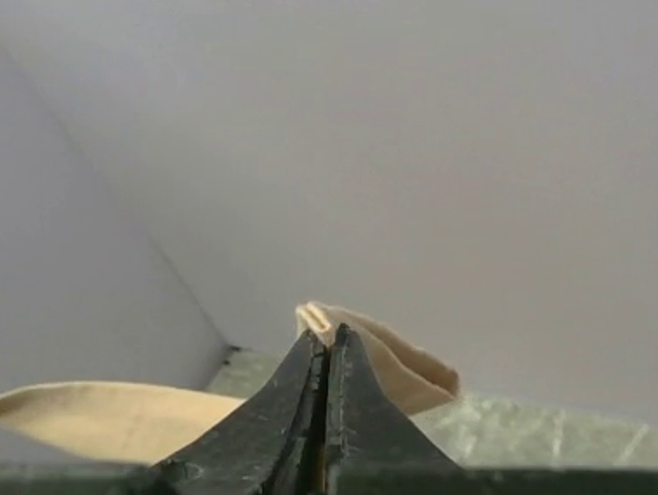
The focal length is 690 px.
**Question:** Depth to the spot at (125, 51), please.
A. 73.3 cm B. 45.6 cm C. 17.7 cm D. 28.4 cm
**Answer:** A

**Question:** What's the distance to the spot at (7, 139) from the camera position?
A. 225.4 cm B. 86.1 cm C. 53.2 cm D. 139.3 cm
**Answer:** B

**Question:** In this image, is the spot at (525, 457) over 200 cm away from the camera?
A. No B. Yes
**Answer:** A

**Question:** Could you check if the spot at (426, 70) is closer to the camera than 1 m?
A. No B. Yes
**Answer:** B

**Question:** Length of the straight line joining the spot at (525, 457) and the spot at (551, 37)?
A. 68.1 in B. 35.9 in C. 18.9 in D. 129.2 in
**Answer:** C

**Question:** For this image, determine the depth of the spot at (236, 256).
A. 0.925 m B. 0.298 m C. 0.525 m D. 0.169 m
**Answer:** A

